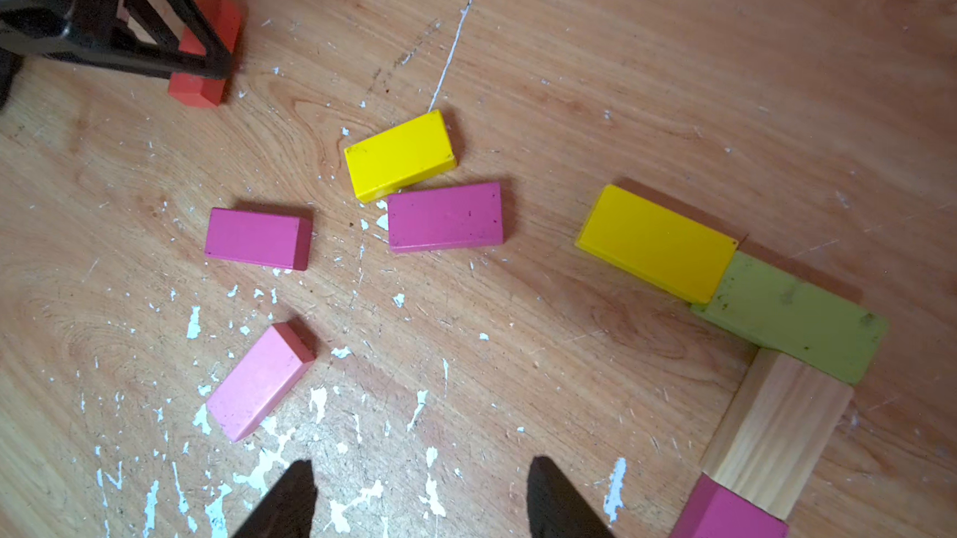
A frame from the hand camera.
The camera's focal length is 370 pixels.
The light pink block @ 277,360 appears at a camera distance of 21 cm.
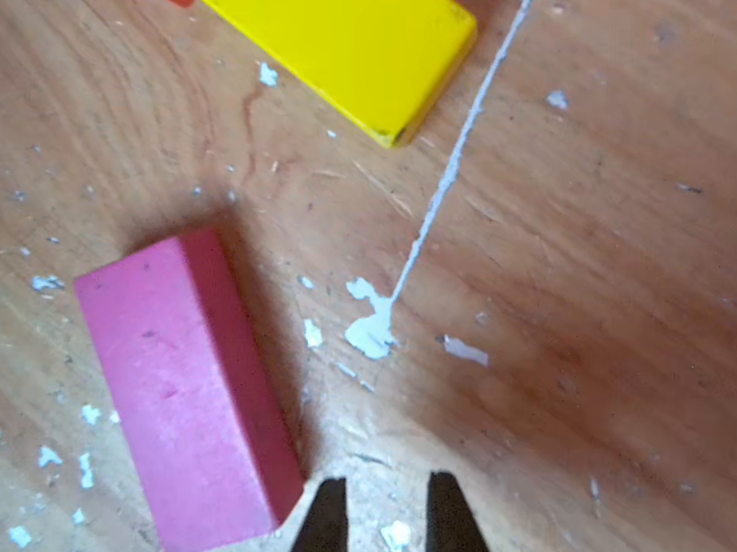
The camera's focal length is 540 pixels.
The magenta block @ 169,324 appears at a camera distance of 11 cm.
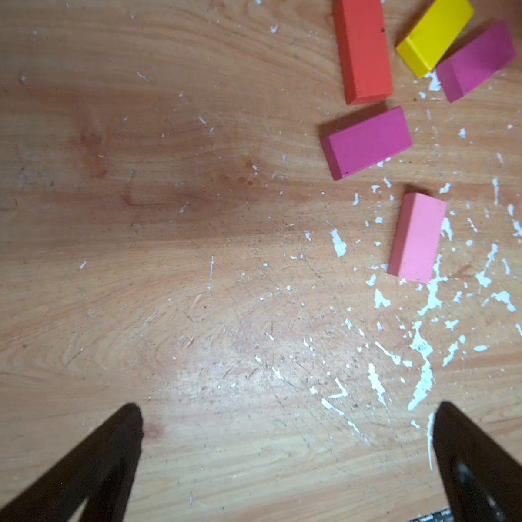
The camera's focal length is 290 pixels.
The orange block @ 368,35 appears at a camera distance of 19 cm.
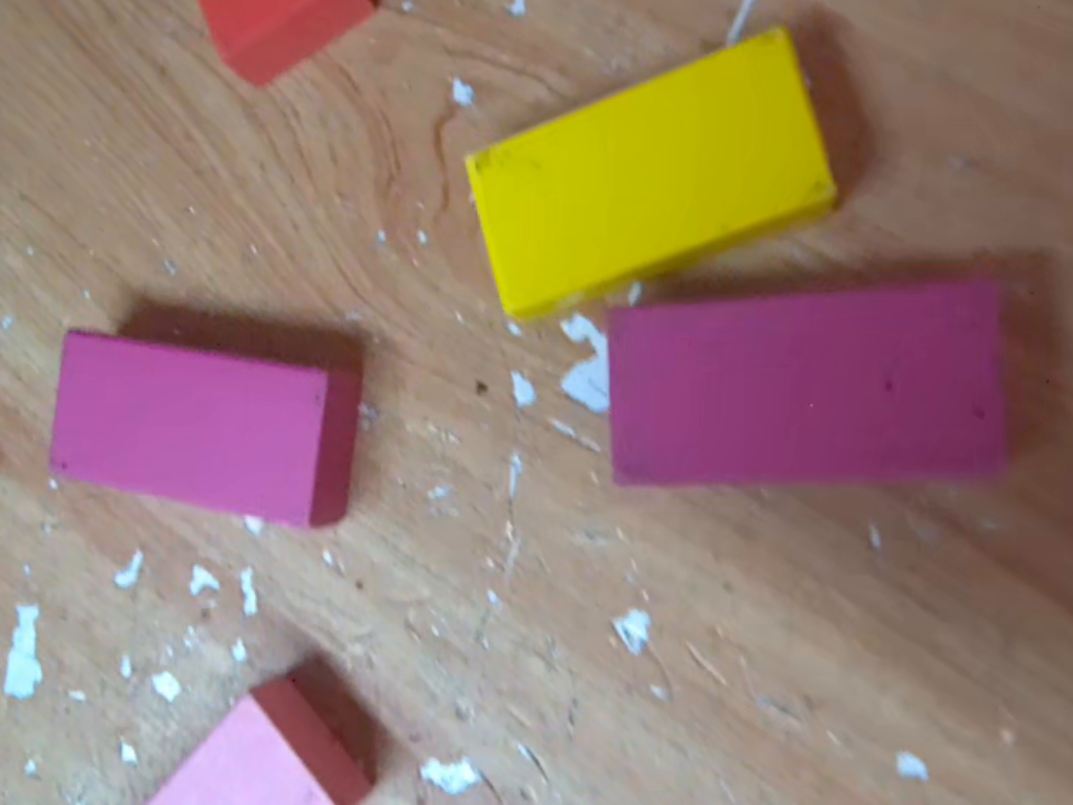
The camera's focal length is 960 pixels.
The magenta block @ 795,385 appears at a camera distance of 16 cm.
